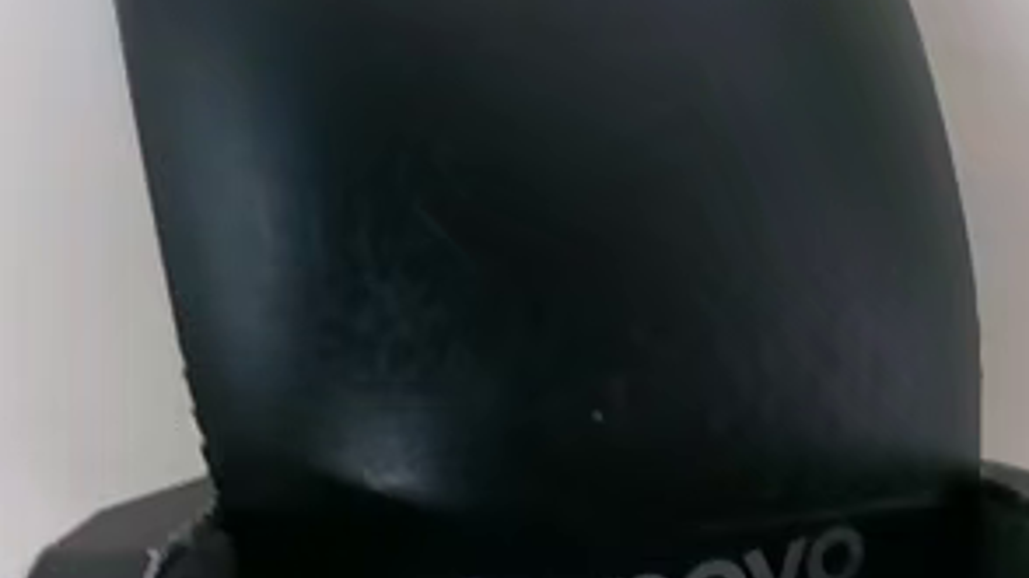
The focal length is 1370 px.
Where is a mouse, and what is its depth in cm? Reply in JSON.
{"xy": [558, 208], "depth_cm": 8.4}
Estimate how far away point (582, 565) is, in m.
0.08
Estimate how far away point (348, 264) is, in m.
0.08
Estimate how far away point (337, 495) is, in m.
0.08
